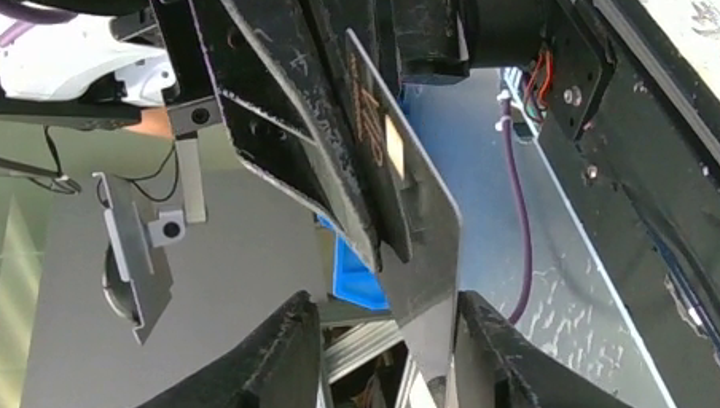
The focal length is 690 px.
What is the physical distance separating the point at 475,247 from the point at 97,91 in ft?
1.303

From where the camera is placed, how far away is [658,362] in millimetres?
415

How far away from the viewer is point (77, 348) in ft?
7.711

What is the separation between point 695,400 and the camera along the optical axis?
1.256 feet

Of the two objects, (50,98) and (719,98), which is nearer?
(719,98)

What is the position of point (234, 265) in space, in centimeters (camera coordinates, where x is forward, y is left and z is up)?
(260.4, 46.5, -23.0)

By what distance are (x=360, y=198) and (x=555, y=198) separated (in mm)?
402

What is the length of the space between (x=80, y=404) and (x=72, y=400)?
0.096 feet

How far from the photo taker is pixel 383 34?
0.221m

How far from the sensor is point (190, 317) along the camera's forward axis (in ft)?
8.147

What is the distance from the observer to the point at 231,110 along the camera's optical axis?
21.4 centimetres

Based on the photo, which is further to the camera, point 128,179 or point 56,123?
point 128,179

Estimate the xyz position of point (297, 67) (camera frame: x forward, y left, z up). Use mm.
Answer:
(171, 15, 33)

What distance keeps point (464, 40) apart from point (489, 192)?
21.5cm

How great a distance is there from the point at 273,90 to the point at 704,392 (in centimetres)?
31.1

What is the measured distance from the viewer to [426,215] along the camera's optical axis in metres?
0.140

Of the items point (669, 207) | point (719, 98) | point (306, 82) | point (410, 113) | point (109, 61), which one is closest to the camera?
point (306, 82)

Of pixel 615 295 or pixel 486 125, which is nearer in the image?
pixel 615 295

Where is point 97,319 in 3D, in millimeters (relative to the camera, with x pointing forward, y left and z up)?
(2410, 902, -399)

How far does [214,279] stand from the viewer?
2.566 meters

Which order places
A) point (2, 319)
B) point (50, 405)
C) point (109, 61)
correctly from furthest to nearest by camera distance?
point (2, 319), point (50, 405), point (109, 61)

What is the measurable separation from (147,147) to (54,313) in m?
1.708

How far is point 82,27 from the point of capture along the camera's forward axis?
39.6 cm
